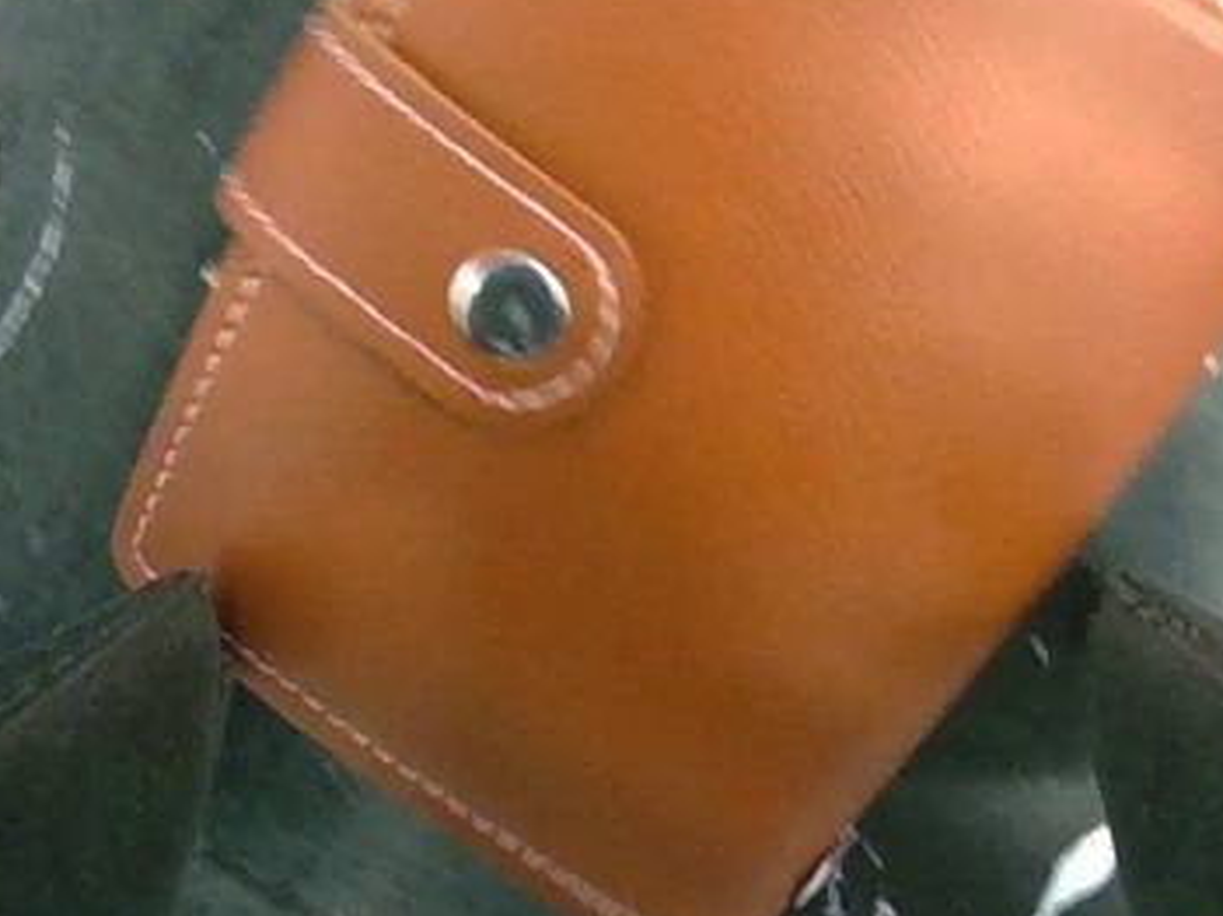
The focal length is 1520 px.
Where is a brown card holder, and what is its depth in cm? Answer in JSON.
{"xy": [763, 169], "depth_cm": 12.4}
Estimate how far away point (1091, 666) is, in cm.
15.0
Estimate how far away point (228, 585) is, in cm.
14.4
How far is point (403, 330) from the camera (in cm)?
13.1
